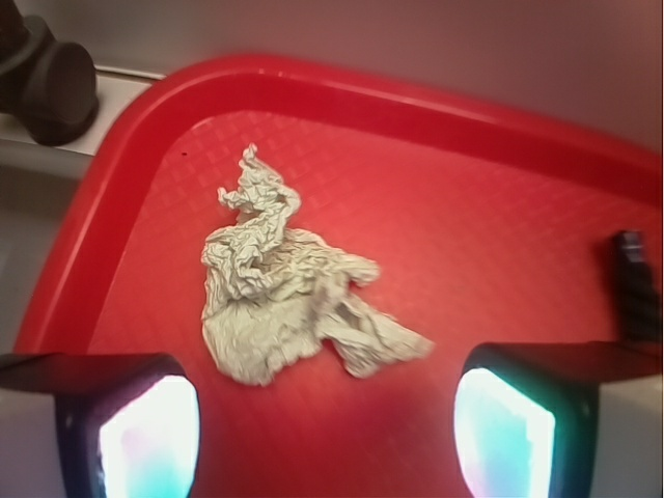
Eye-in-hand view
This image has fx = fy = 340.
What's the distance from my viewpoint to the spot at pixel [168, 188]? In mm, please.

139

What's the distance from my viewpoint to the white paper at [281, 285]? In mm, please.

117

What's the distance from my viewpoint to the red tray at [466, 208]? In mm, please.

143

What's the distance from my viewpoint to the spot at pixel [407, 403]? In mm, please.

118

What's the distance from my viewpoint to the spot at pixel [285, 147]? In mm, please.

148

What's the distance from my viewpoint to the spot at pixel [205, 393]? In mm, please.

116

